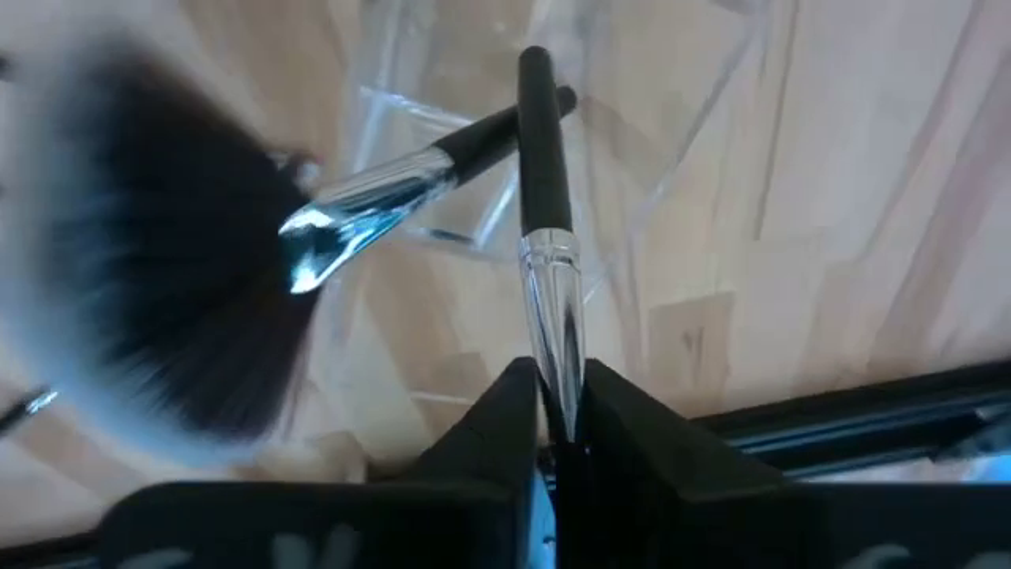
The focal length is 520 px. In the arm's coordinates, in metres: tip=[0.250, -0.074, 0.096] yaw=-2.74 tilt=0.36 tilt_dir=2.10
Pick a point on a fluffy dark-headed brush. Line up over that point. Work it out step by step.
Fluffy dark-headed brush: pixel (395, 180)
Where the gripper would land: (557, 373)
Offset right in the image ≈ -0.032 m
Offset up in the image ≈ 0.032 m
Image right, in the arm's axes = (cos(yaw), sin(yaw)) = (cos(-2.74), sin(-2.74)) = (-0.920, -0.391)
Image up, in the arm's axes = (-sin(yaw), cos(yaw)) = (0.391, -0.920)
Move = offset right × image right + offset up × image up = -0.032 × (-0.920, -0.391) + 0.032 × (0.391, -0.920) = (0.042, -0.017) m
Target = tip + move = (0.250, -0.074) + (0.042, -0.017) = (0.292, -0.091) m
Length of the move = √(0.042² + (-0.017)²) = 0.045 m
Lined up before moving (within 0.02 m)? 0.045 ≥ 0.02, so no
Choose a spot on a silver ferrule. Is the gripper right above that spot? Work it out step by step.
Silver ferrule: pixel (550, 285)
Where the gripper would land: (557, 373)
Offset right in the image ≈ -0.004 m
Offset up in the image ≈ 0.030 m
Image right, in the arm's axes = (cos(yaw), sin(yaw)) = (cos(-2.74), sin(-2.74)) = (-0.920, -0.391)
Image up, in the arm's axes = (-sin(yaw), cos(yaw)) = (0.391, -0.920)
Move = offset right × image right + offset up × image up = -0.004 × (-0.920, -0.391) + 0.030 × (0.391, -0.920) = (0.015, -0.026) m
Target = tip + move = (0.250, -0.074) + (0.015, -0.026) = (0.265, -0.100) m
Length of the move = √(0.015² + (-0.026)²) = 0.030 m
Lined up (within 0.02 m)? 0.030 ≥ 0.02, so no
